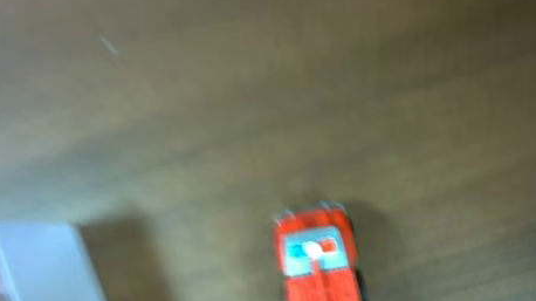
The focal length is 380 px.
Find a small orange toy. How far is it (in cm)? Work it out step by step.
Position in the image: (316, 244)
Edges: (285, 282), (356, 269)
Apparent size = sqrt((356 - 285)^2 + (282 - 269)^2) = 72 px
Physical size: about 4.7 cm
Distance = focal length * physical size / apparent size = 380 * 4.7 / 72 = 24.8 cm
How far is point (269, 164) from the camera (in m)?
0.325
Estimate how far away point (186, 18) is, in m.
0.341
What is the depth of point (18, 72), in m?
0.343
